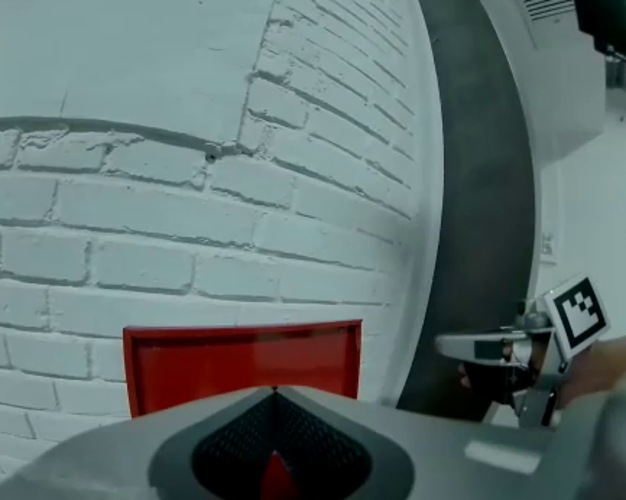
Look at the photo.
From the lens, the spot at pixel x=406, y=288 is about 468 mm away.
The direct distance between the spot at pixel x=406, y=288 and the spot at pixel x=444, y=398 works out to 256 mm.
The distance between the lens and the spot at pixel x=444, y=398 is 392 mm.
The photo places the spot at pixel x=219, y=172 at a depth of 243 mm.
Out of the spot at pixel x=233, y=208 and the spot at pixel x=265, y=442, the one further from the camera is the spot at pixel x=233, y=208.
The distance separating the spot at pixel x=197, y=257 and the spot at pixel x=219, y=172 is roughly 108 mm.
